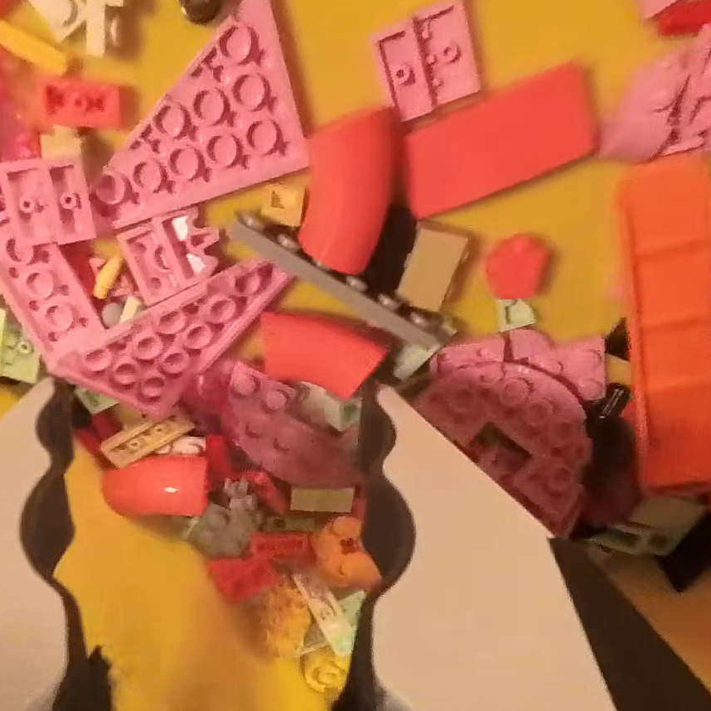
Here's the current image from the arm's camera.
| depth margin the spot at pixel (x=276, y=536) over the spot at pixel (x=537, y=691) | 10.7 centimeters |
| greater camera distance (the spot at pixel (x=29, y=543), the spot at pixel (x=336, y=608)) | The spot at pixel (x=336, y=608) |
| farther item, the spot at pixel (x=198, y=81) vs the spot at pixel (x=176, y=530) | The spot at pixel (x=176, y=530) |
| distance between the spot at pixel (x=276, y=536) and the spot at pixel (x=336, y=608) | 3.2 centimeters |
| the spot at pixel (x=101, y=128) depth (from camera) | 13.3 centimeters |
